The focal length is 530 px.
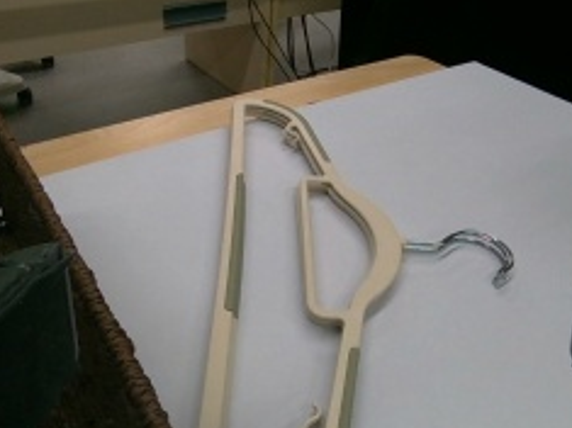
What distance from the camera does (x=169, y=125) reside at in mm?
569

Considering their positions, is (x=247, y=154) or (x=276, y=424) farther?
(x=247, y=154)

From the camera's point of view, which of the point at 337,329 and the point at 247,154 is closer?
the point at 337,329

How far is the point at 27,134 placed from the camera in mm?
1686

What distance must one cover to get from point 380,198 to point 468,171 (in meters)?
0.105

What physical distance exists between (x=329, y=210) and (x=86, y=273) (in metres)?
0.273

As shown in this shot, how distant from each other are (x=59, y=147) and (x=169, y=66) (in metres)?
1.796

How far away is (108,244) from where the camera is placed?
37.9 centimetres

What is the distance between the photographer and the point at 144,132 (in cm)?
55.3

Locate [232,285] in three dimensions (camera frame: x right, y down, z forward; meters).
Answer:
(-0.036, 0.048, 0.347)

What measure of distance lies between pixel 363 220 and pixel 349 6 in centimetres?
135.5

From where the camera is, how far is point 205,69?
2.182m

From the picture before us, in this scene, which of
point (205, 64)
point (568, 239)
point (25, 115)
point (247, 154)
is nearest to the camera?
point (568, 239)

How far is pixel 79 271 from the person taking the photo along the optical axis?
0.182 meters

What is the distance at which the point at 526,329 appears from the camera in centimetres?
34.4

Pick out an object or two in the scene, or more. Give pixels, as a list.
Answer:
- hanger (324, 293)

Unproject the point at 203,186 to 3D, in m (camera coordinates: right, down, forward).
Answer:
(-0.071, -0.024, 0.448)

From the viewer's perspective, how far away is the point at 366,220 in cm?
41.5
